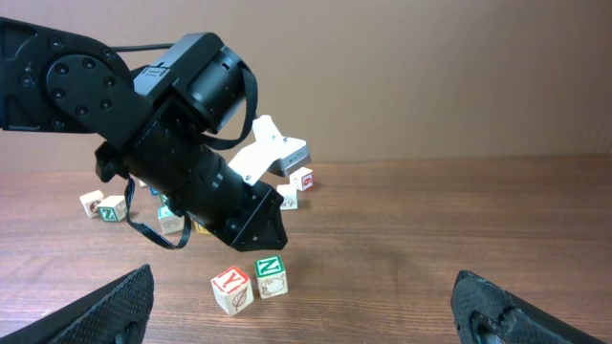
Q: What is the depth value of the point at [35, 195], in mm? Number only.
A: 607
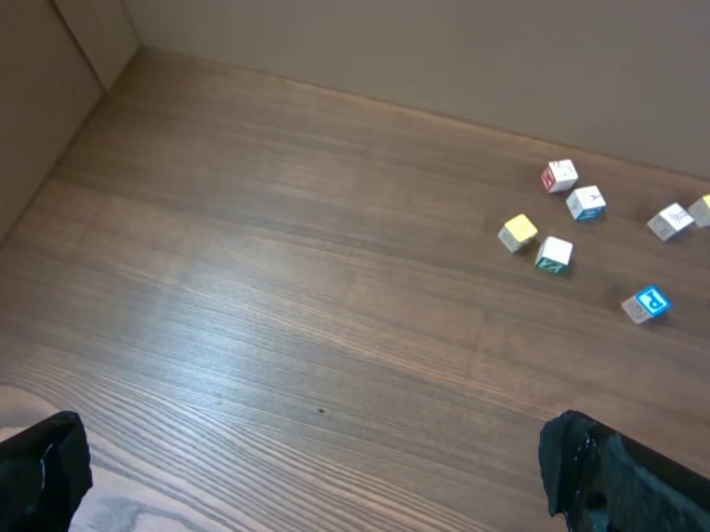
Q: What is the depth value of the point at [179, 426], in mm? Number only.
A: 521
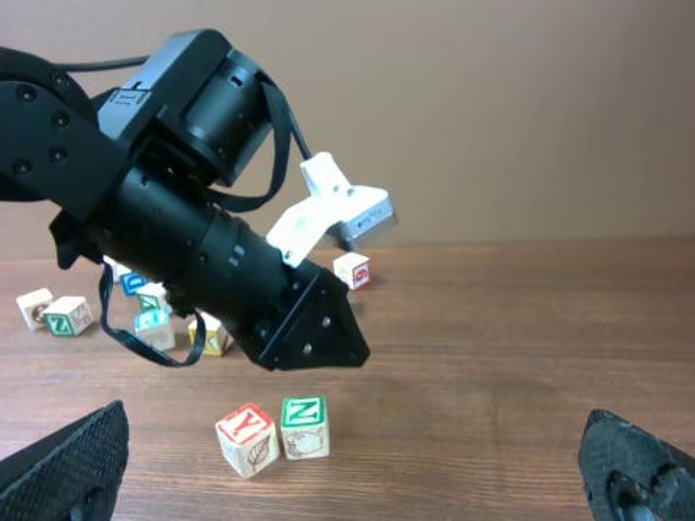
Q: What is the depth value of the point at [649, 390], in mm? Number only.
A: 356
